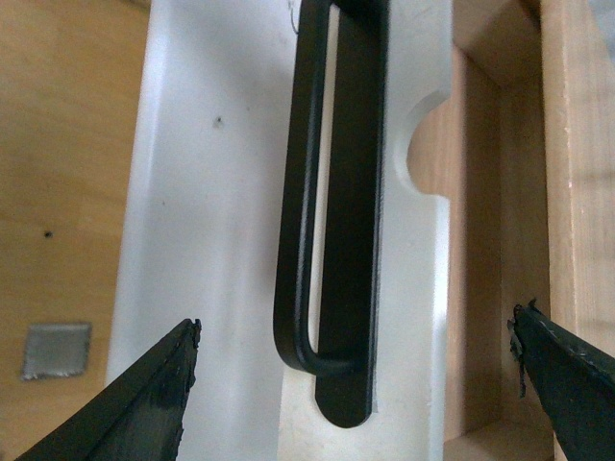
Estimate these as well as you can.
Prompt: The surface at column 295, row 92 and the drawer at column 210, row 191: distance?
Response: 16.8 cm

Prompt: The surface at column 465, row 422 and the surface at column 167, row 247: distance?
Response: 24.7 cm

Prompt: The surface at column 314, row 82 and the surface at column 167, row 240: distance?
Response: 17.6 cm

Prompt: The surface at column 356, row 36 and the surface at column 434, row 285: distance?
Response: 10.7 cm

